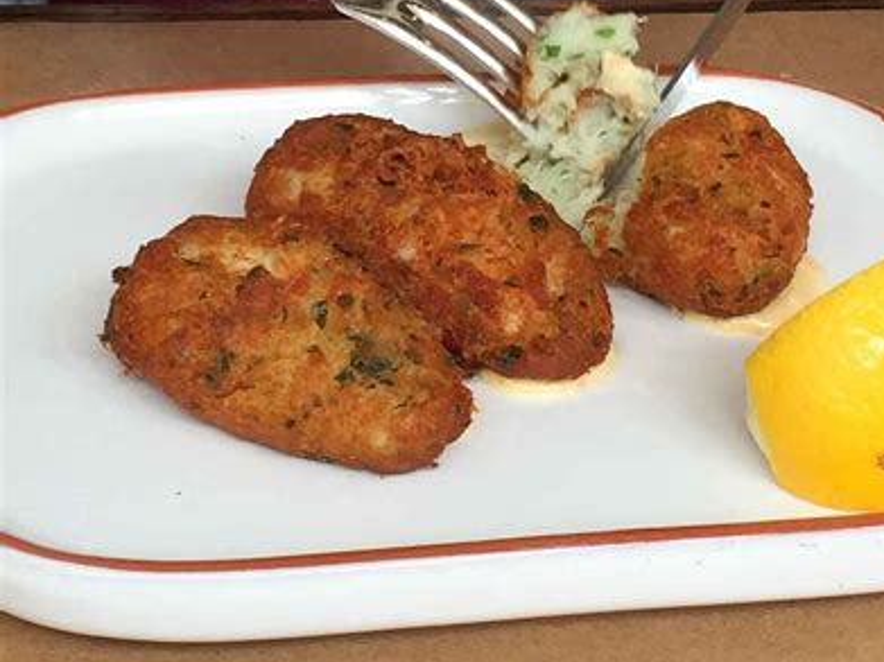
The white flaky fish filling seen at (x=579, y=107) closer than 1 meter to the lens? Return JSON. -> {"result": true}
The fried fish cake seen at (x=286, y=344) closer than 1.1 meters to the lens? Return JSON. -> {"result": true}
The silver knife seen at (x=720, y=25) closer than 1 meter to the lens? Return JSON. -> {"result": true}
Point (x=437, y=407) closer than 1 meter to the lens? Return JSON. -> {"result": true}
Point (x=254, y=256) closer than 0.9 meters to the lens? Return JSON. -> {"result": true}
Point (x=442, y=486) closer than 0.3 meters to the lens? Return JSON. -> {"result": false}
